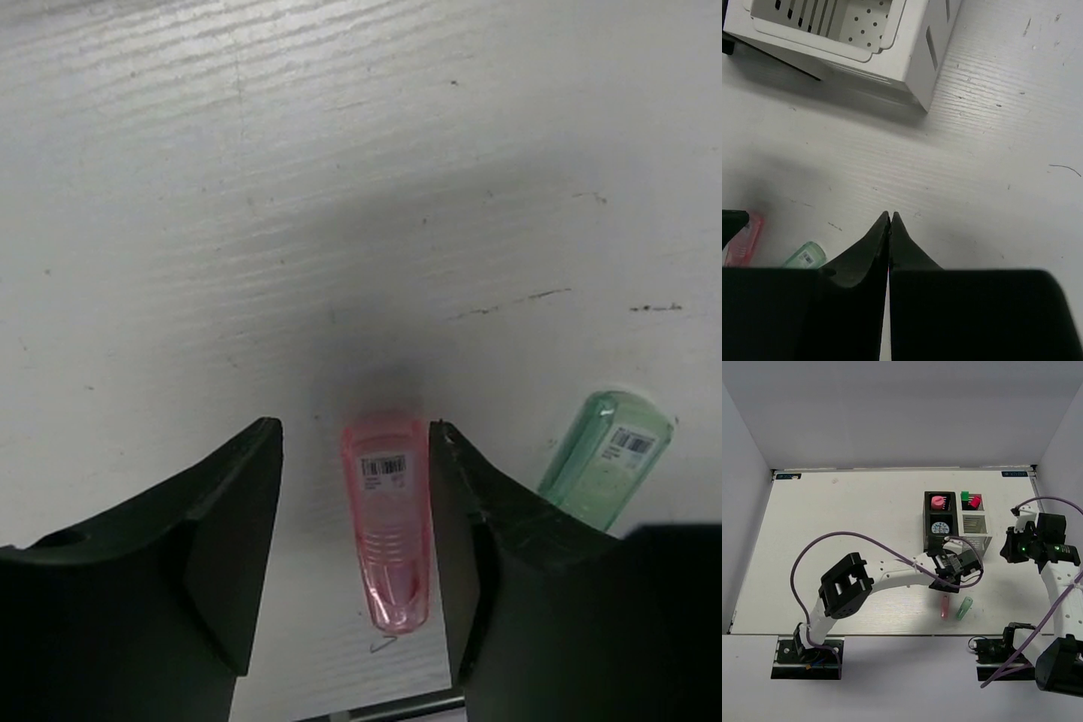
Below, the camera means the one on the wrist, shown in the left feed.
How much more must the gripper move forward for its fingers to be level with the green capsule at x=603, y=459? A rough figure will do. 1 centimetre
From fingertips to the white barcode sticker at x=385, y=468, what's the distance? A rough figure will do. 3 centimetres
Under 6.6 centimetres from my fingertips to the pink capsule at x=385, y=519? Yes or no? Yes
